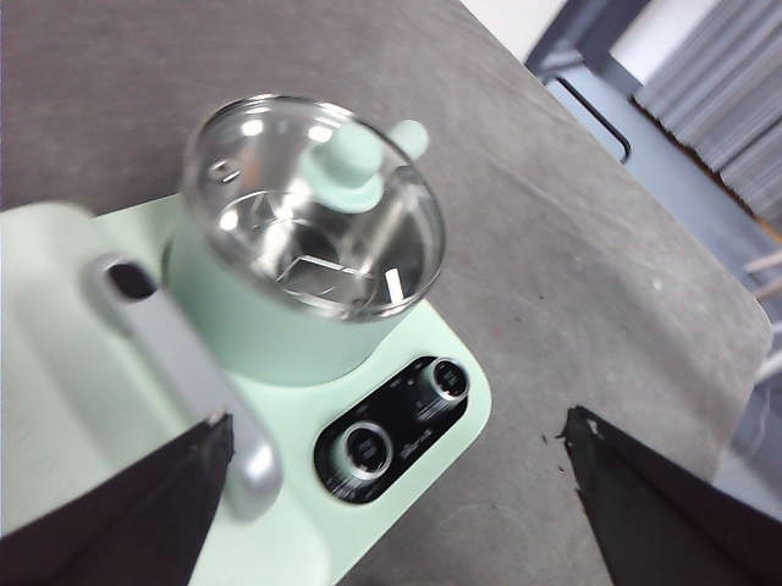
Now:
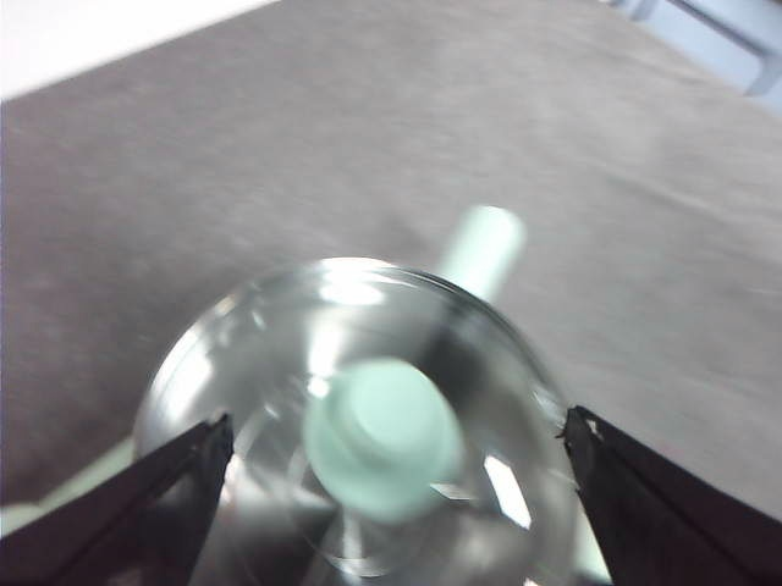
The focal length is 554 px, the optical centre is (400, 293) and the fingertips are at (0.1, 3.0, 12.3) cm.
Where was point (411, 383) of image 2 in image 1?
[373, 144]
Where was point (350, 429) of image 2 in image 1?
[335, 154]
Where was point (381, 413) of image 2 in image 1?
[357, 148]
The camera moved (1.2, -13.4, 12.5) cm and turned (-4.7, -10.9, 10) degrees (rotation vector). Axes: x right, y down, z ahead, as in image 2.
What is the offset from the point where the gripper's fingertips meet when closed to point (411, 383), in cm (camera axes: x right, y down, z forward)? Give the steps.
In image 1: (373, 144)
Lens distortion: small
With the camera's turn undone = (373, 144) rotated by (4.7, 10.9, -10) degrees = (449, 91)
Shift in y = 91 - 383 = -292 px
Pixels from centre = 91 - 293 = -202 px
Depth = (focal length · move down - pixels from centre · move ahead) / shift = (554 · (-13.4) - (-202) · 12.5) / (-292) = (-7423.6 - (-2525)) / (-292) = -4898.6 / (-292) = 16.8 cm
Right of the camera = (x - centre x) · depth / focal length = (411 - 400) · 16.8 / 554 = 0.3 cm
Down from the camera = (y - centre y) · depth / focal length = (383 - 293) · 16.8 / 554 = 2.7 cm
From the fingertips = (right, down, depth) - fingertips = (0.3, 2.7, 16.8) - (0.1, 3.0, 12.3) = (0.2, -0.3, 4.5) cm
Between the fingers? no
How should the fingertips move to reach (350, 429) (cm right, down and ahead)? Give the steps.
In image 1: (335, 154)
Lens distortion: small
With the camera's turn undone = (335, 154) rotated by (4.7, 10.9, -10) degrees = (412, 111)
Shift in y = 111 - 429 = -318 px
Pixels from centre = 111 - 293 = -182 px
Depth = (focal length · move down - pixels from centre · move ahead) / shift = (554 · (-13.4) - (-182) · 12.5) / (-318) = (-7423.6 - (-2275)) / (-318) = -5148.6 / (-318) = 16.2 cm
Right of the camera = (x - centre x) · depth / focal length = (350 - 400) · 16.2 / 554 = -1.5 cm
Down from the camera = (y - centre y) · depth / focal length = (429 - 293) · 16.2 / 554 = 4.0 cm
From the fingertips = (right, down, depth) - fingertips = (-1.5, 4.0, 16.2) - (0.1, 3.0, 12.3) = (-1.6, 1.0, 3.9) cm
Between the fingers? no
